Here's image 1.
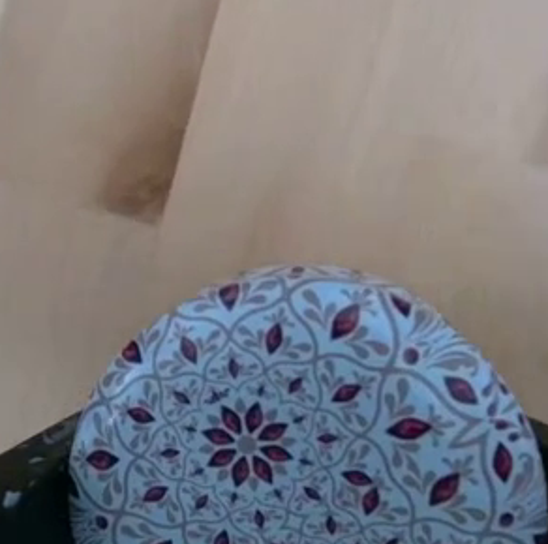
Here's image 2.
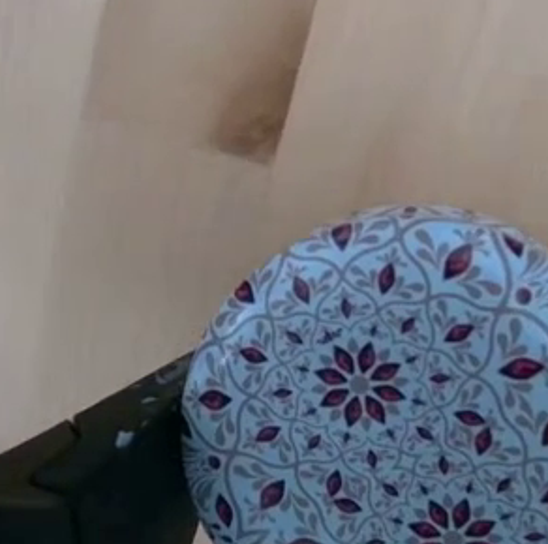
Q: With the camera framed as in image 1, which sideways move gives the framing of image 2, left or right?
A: Left.
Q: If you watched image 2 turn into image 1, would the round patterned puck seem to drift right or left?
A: Left.
